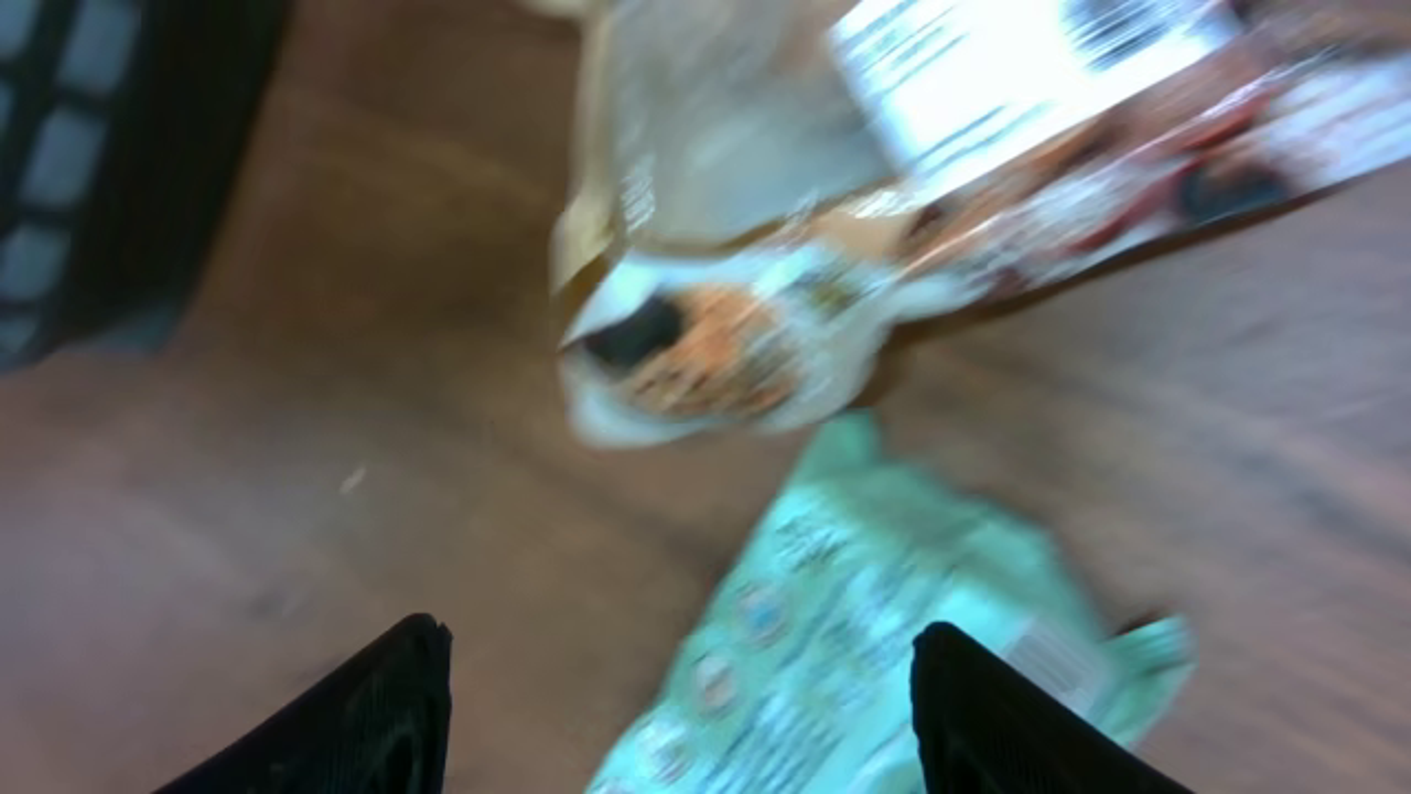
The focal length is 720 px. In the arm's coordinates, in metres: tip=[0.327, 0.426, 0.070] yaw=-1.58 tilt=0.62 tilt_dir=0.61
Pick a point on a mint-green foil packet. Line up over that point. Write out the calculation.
Mint-green foil packet: pixel (878, 554)
Spot straight below the gripper: (799, 585)
Gap right in the image ≈ 0.015 m
Gap up in the image ≈ 0.007 m
Image right, in the arm's axes = (cos(yaw), sin(yaw)) = (cos(-1.58), sin(-1.58)) = (-0.009, -1.000)
Image up, in the arm's axes = (-sin(yaw), cos(yaw)) = (1.000, -0.009)
Move = gap right × image right + gap up × image up = 0.015 × (-0.009, -1.000) + 0.007 × (1.000, -0.009) = (0.007, -0.015) m
New position = tip + move = (0.327, 0.426) + (0.007, -0.015) = (0.334, 0.411) m
Distance to move = √(0.007² + (-0.015)²) = 0.017 m
Lined up to begin with (within 0.02 m)? 0.017 < 0.02, so yes
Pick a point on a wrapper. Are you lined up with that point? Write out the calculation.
Wrapper: pixel (869, 164)
Spot straight below the gripper: (799, 585)
Gap right in the image ≈ 0.016 m
Gap up in the image ≈ 0.078 m
Image right, in the arm's axes = (cos(yaw), sin(yaw)) = (cos(-1.58), sin(-1.58)) = (-0.009, -1.000)
Image up, in the arm's axes = (-sin(yaw), cos(yaw)) = (1.000, -0.009)
Move = gap right × image right + gap up × image up = 0.016 × (-0.009, -1.000) + 0.078 × (1.000, -0.009) = (0.078, -0.017) m
New position = tip + move = (0.327, 0.426) + (0.078, -0.017) = (0.405, 0.409) m
Distance to move = √(0.078² + (-0.017)²) = 0.080 m
Lined up (within 0.02 m)? 0.080 ≥ 0.02, so no
